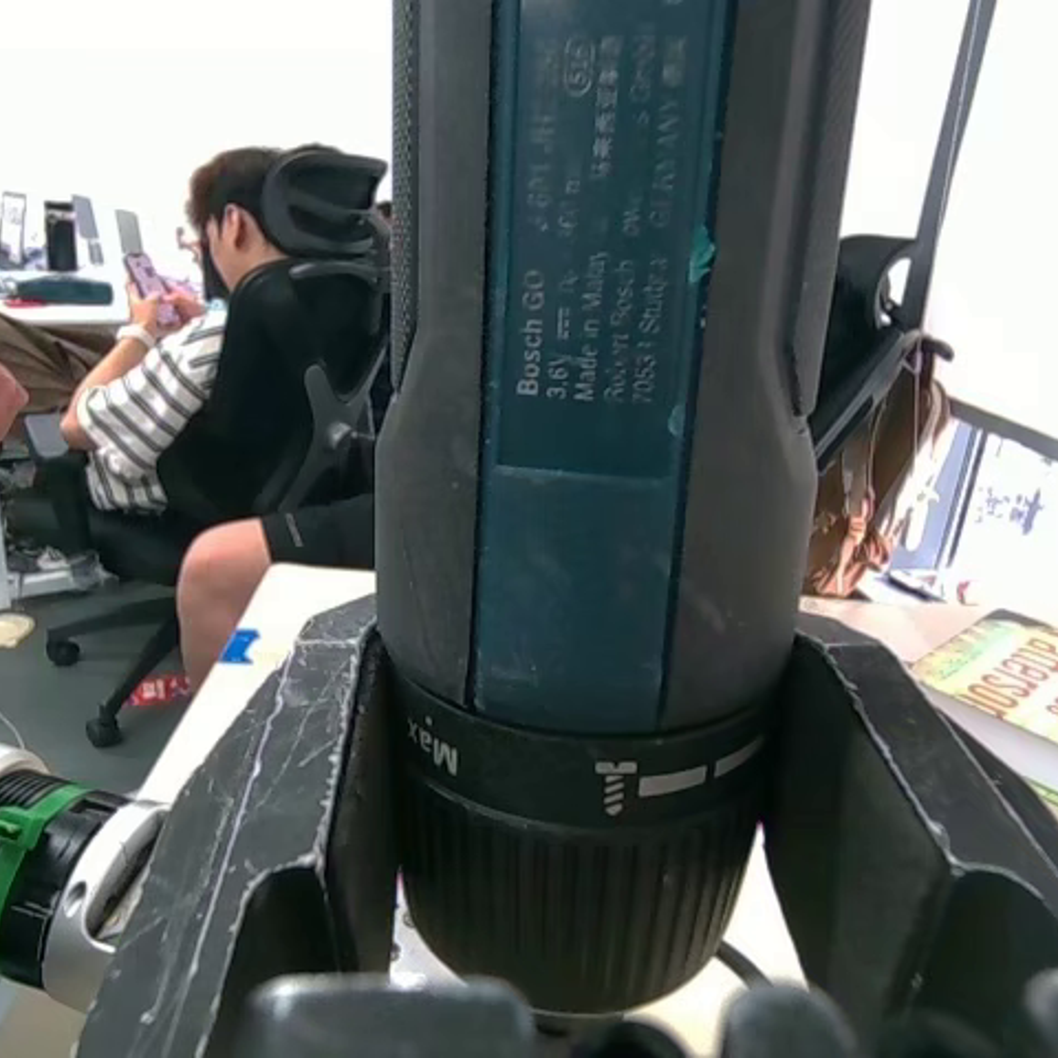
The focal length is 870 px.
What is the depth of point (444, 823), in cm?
7.5
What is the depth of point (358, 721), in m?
0.066
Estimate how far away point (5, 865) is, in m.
0.241
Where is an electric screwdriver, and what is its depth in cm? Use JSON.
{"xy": [594, 450], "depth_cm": 6.2}
